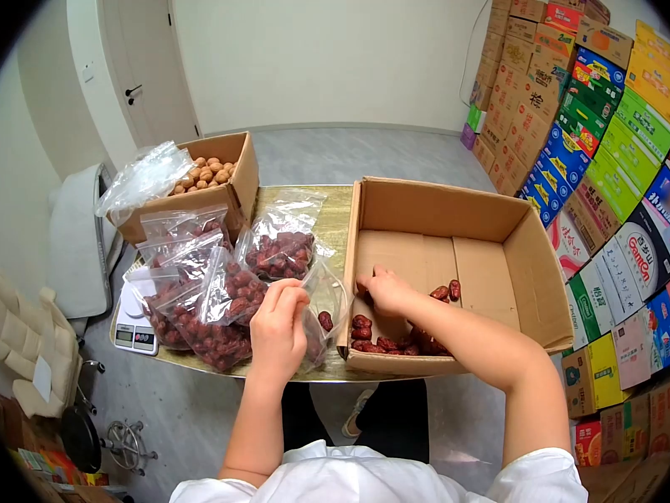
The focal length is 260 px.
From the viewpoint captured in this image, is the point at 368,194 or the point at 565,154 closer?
the point at 368,194

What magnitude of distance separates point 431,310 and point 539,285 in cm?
30.6

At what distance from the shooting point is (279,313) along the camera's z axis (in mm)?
276

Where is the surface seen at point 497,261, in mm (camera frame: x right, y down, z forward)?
(408, 24, 553)

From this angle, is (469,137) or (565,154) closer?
(565,154)

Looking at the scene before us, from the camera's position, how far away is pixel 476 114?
1.979 m

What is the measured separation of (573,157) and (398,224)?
1.407m

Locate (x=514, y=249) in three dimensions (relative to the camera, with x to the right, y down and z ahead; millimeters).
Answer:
(448, -7, 530)

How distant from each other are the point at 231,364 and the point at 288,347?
0.228 m

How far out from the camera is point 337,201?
70.9 centimetres

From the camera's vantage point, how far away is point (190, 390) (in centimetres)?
106.3

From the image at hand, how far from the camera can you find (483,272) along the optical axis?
0.540 metres

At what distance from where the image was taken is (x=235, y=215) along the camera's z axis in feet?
1.764

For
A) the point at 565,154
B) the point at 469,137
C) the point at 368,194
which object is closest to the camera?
the point at 368,194

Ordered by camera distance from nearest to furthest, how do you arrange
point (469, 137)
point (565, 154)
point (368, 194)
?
point (368, 194)
point (565, 154)
point (469, 137)

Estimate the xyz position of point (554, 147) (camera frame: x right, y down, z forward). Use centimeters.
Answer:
(139.3, -67.6, 109.6)

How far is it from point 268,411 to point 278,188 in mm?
620

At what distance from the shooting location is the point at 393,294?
1.303 feet

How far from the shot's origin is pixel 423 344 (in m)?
0.429

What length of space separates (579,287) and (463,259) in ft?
3.643

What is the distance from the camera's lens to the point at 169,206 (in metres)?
0.457

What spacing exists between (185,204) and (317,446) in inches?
22.85
